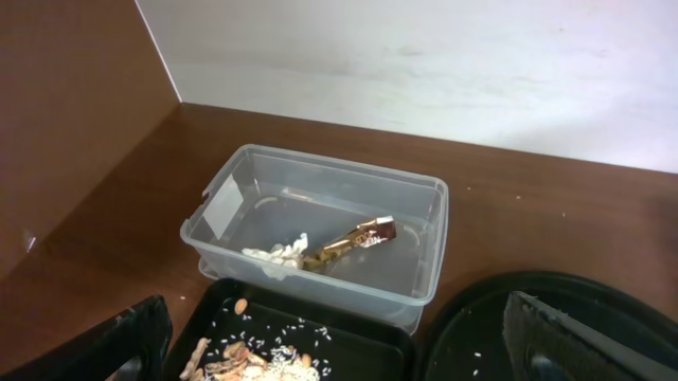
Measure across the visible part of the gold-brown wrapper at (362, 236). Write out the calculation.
Physical span ≈ 14.0 cm
Opposite edges: (304, 260), (394, 224)
Span in pixels = √((394 - 304)² + (260 - 224)²) = 97 px
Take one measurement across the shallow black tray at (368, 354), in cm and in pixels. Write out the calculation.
Physical span ≈ 26.4 cm
Opposite edges: (183, 330), (402, 330)
Span in pixels = 402 - 183 = 219 px
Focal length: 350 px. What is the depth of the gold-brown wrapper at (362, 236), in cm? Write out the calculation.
Distance from the camera = focal length · physical span / span in pixels = 350 · 14.0 / 97 = 50.5 cm
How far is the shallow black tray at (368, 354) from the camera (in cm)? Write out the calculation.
Distance from the camera = focal length · physical span / span in pixels = 350 · 26.4 / 219 = 42.2 cm
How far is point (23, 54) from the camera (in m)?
0.49
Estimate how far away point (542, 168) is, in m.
0.61
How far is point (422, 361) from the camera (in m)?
0.40
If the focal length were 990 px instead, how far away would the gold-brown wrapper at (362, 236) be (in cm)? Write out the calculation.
Distance from the camera = focal length · physical span / span in pixels = 990 · 14.0 / 97 = 142.9 cm
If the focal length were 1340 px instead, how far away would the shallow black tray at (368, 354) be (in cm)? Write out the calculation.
Distance from the camera = focal length · physical span / span in pixels = 1340 · 26.4 / 219 = 161.5 cm
